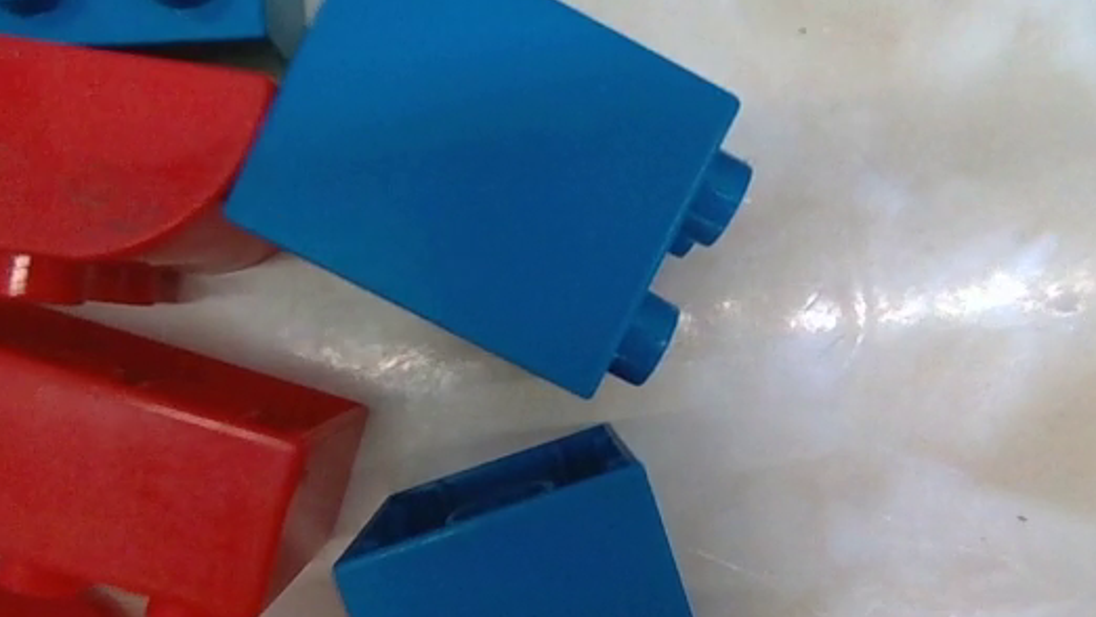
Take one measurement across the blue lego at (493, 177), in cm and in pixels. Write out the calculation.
Physical size ≈ 3.1 cm
Edges: (424, 316), (576, 12)
Size in the image = √((576 − 424)² + (316 − 12)²) = 340 px
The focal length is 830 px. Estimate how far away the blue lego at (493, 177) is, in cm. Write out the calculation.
Distance from the camera = focal length × physical size ÷ size in the image = 830 × 3.1 ÷ 340 = 7.6 cm
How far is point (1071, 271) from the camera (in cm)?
11.1
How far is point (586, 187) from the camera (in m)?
0.08
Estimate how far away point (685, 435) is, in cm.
11.1
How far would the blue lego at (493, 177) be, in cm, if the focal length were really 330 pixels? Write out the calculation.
Distance from the camera = focal length × physical size ÷ size in the image = 330 × 3.1 ÷ 340 = 3.0 cm
